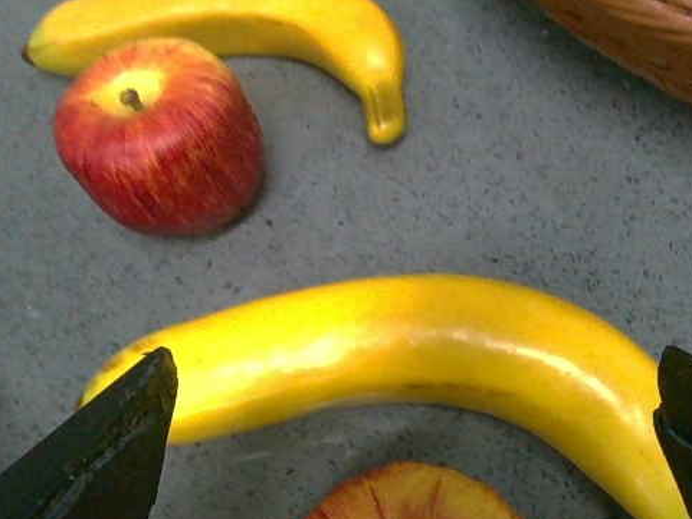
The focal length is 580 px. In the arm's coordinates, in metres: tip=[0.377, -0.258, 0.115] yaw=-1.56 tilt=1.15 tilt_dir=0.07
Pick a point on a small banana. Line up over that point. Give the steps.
Small banana: pixel (238, 6)
Where the gripper would land: (410, 479)
Error right in the picture ≈ -0.071 m
Error up in the picture ≈ 0.197 m
Picture right, in the arm's axes = (cos(yaw), sin(yaw)) = (cos(-1.56), sin(-1.56)) = (0.011, -1.000)
Picture up, in the arm's axes = (-sin(yaw), cos(yaw)) = (1.000, 0.011)
Move = error right × picture right + error up × picture up = -0.071 × (0.011, -1.000) + 0.197 × (1.000, 0.011) = (0.196, 0.073) m
Goal = tip + move = (0.377, -0.258) + (0.196, 0.073) = (0.573, -0.185) m
Distance to move = √(0.196² + 0.073²) = 0.209 m
Lined up before the move (within 0.02 m)? 0.209 ≥ 0.02, so no
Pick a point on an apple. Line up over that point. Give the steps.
Apple: pixel (158, 134)
Where the gripper would land: (410, 479)
Error right in the picture ≈ -0.076 m
Error up in the picture ≈ 0.091 m
Picture right, in the arm's axes = (cos(yaw), sin(yaw)) = (cos(-1.56), sin(-1.56)) = (0.011, -1.000)
Picture up, in the arm's axes = (-sin(yaw), cos(yaw)) = (1.000, 0.011)
Move = error right × picture right + error up × picture up = -0.076 × (0.011, -1.000) + 0.091 × (1.000, 0.011) = (0.090, 0.077) m
Goal = tip + move = (0.377, -0.258) + (0.090, 0.077) = (0.467, -0.181) m
Distance to move = √(0.090² + 0.077²) = 0.118 m
Lined up before the move (within 0.02 m)? 0.118 ≥ 0.02, so no
